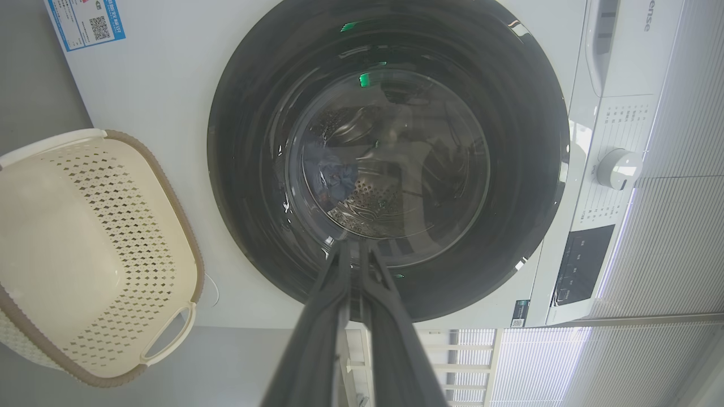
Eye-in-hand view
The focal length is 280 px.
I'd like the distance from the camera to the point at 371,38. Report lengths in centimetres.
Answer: roughly 32 cm
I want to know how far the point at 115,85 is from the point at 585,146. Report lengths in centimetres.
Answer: roughly 68 cm
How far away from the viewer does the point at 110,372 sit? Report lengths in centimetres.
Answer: roughly 33 cm
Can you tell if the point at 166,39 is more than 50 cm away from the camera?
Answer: no
